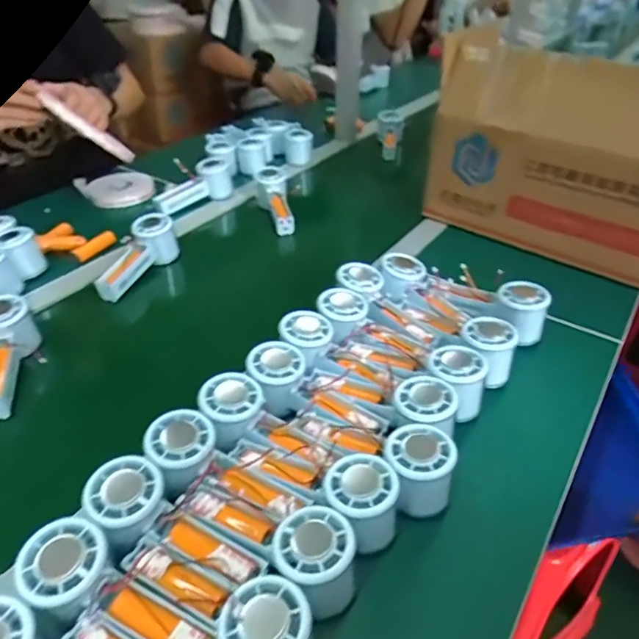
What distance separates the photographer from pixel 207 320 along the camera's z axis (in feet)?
3.345

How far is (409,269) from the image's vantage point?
622 millimetres

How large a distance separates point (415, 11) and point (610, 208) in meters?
1.330

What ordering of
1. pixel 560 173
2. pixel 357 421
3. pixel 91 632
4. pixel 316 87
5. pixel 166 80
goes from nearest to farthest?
1. pixel 91 632
2. pixel 357 421
3. pixel 560 173
4. pixel 316 87
5. pixel 166 80

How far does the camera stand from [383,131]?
44.68 inches

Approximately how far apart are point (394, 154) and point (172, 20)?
956 millimetres

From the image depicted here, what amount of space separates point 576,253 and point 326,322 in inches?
16.36

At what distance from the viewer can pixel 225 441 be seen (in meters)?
0.457

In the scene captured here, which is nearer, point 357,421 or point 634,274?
point 357,421

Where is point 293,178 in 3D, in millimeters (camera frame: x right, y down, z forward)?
(-57, -307, 1101)

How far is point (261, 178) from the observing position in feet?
2.854

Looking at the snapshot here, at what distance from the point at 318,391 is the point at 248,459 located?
0.094 metres

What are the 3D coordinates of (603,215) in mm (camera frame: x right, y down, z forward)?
(382, -140, 678)

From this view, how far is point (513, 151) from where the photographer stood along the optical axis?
70.5 cm

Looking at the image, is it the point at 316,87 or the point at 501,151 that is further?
the point at 316,87

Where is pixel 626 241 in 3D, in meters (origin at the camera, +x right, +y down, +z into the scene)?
(0.413, -0.105, 0.678)

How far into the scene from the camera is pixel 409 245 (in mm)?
1049

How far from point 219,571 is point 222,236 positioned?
69.8 cm

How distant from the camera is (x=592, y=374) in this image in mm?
660

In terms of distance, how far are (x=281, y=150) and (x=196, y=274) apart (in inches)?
12.24

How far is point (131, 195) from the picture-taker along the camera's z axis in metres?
0.900

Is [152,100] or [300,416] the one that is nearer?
[300,416]

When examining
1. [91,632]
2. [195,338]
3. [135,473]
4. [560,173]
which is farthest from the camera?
[195,338]
